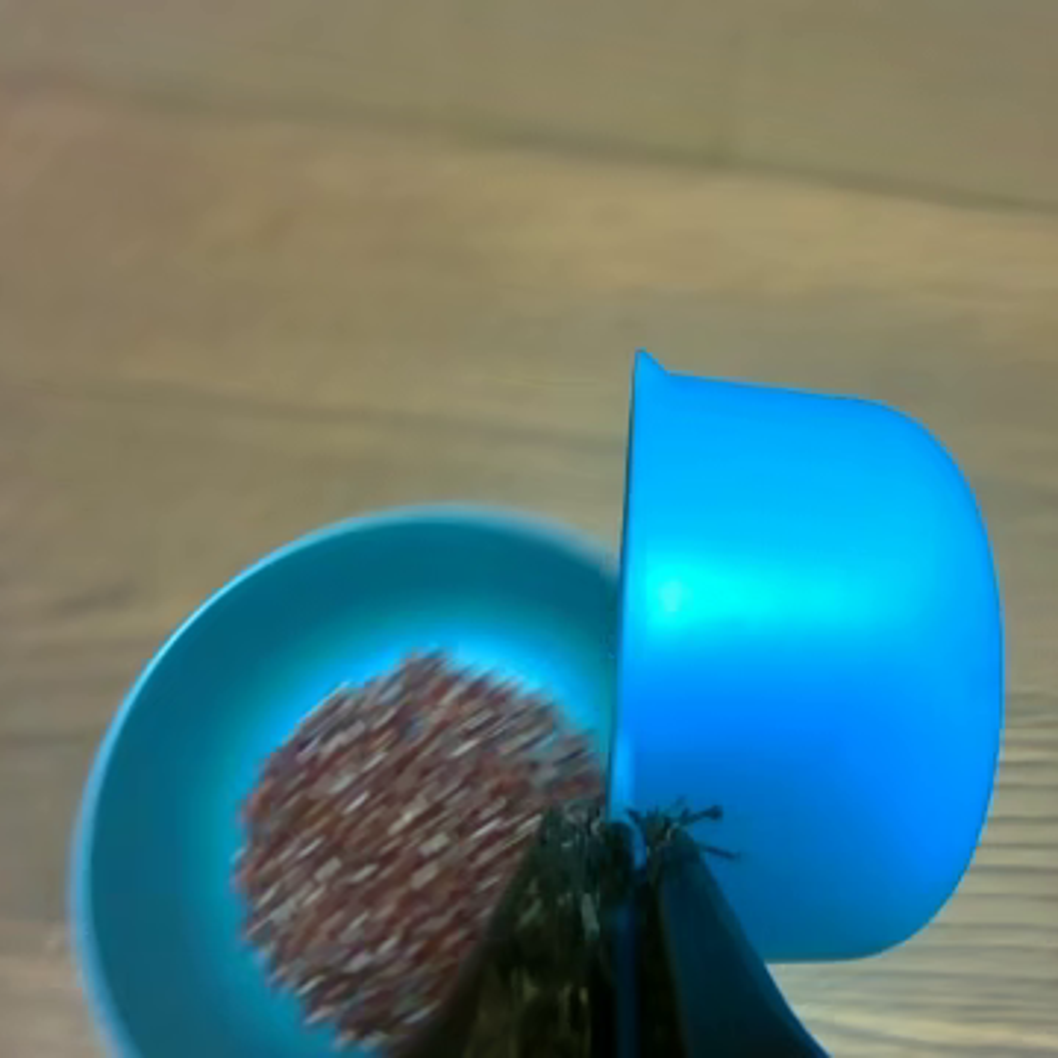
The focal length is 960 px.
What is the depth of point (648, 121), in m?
0.478
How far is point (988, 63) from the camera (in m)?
0.515
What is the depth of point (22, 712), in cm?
33.8
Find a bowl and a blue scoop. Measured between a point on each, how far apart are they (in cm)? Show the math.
Bowl: pixel (474, 583), depth ≈ 29.6 cm
Blue scoop: pixel (812, 656), depth ≈ 10.7 cm
Gap across the image ≈ 7.0 cm
Depth gap = 29.6 − 10.7 = 18.9 cm
Straight-line distance = √(gap across the image² + depth gap²) = √(7.0² + 18.9²) = 20.2 cm
